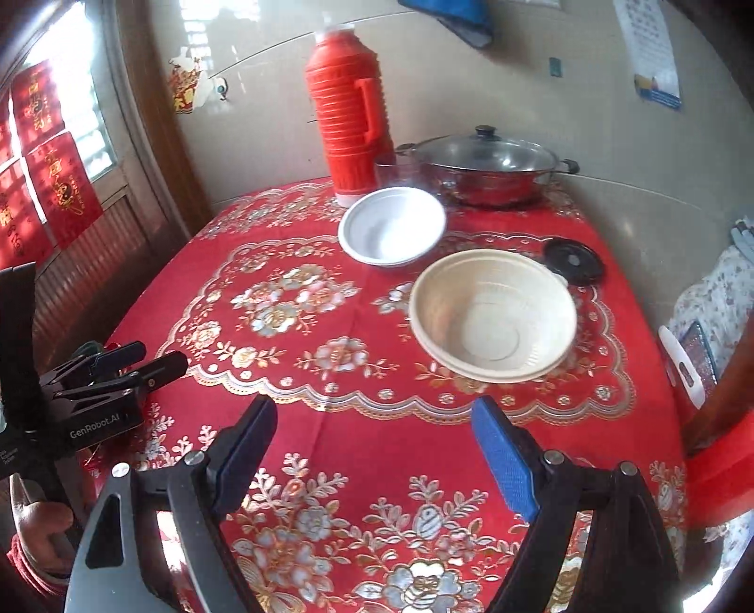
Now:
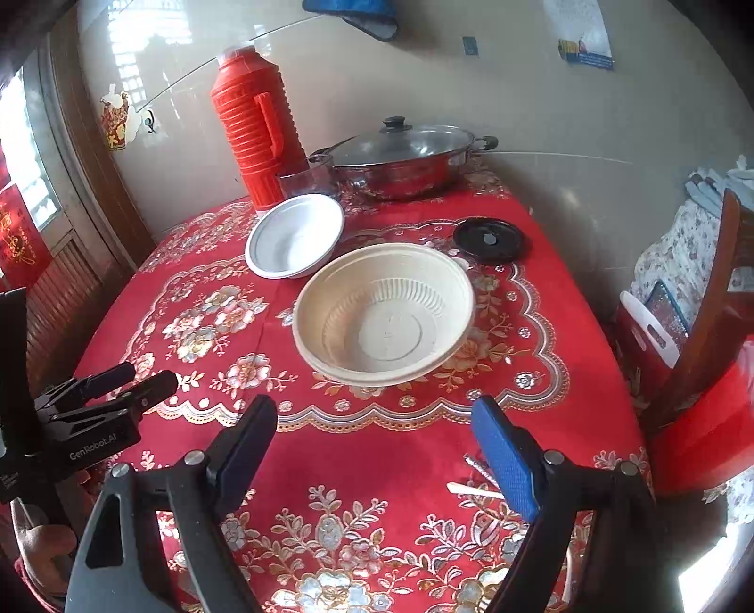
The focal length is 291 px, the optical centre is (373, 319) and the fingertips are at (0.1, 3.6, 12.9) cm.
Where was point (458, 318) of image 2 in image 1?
[560, 330]
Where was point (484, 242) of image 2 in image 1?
[569, 262]
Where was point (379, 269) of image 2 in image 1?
[486, 273]
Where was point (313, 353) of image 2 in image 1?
[433, 342]
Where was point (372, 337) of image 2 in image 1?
[474, 336]
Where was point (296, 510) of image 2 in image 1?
[394, 500]
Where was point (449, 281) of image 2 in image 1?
[549, 295]
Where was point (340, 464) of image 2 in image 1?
[443, 455]
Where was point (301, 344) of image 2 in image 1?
[421, 332]
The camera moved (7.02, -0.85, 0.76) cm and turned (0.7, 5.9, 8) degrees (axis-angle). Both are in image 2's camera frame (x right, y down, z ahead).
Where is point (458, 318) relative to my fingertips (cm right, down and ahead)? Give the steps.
In image 1: (560, 330)
Lens distortion: too large to triangulate
Depth by eye ≈ 21.7 cm
Right of the camera ≈ 6.5 cm
Down from the camera ≈ -0.1 cm
Offset = (right, down, depth) - fingertips = (6.5, -0.1, 21.7) - (0.1, 3.6, 12.9) = (6.4, -3.7, 8.8) cm
Between the fingers? no
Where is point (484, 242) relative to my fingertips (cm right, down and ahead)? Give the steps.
In image 1: (569, 262)
Lens distortion: too large to triangulate
Depth by eye ≈ 31.0 cm
Right of the camera ≈ 12.8 cm
Down from the camera ≈ -8.9 cm
Offset = (right, down, depth) - fingertips = (12.8, -8.9, 31.0) - (0.1, 3.6, 12.9) = (12.7, -12.5, 18.1) cm
Between the fingers? no
